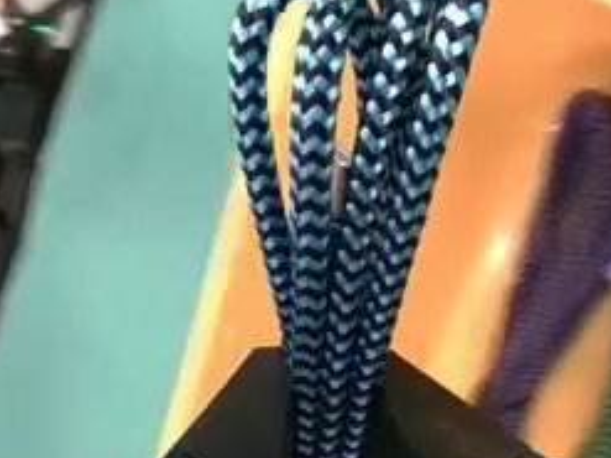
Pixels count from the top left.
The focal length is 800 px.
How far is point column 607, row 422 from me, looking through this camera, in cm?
17.4 cm.
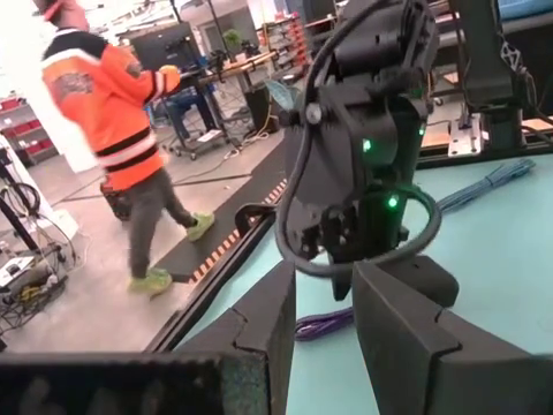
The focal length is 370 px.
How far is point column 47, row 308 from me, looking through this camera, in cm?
241.2 cm.
